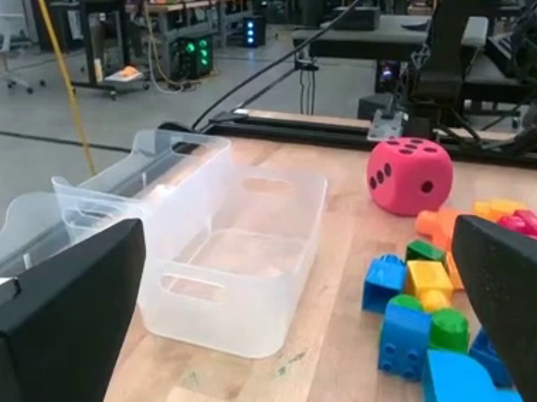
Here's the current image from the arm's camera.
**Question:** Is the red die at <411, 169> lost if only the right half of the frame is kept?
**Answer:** No

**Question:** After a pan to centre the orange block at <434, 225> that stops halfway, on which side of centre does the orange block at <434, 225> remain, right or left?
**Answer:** Right

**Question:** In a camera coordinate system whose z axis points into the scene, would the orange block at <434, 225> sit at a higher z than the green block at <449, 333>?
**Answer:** Yes

